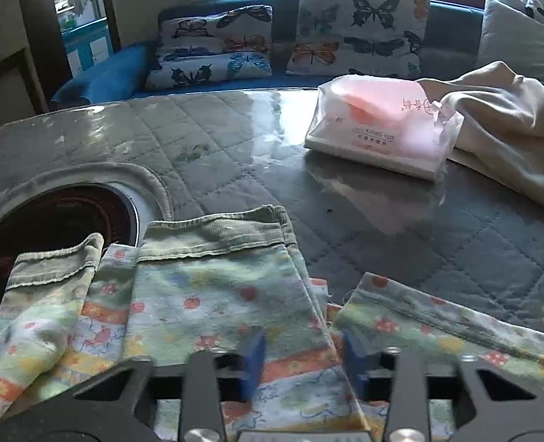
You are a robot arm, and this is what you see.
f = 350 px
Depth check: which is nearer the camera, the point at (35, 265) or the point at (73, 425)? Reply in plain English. The point at (73, 425) is nearer the lens.
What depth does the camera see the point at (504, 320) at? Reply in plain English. The depth is 16.3 centimeters.
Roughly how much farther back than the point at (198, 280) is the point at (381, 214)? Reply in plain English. About 3.6 centimeters.
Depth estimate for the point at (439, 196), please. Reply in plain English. 25.0 centimeters or so.
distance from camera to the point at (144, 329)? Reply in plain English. I'd say 17.9 centimeters.
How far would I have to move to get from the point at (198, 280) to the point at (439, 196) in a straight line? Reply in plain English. 18.8 centimeters
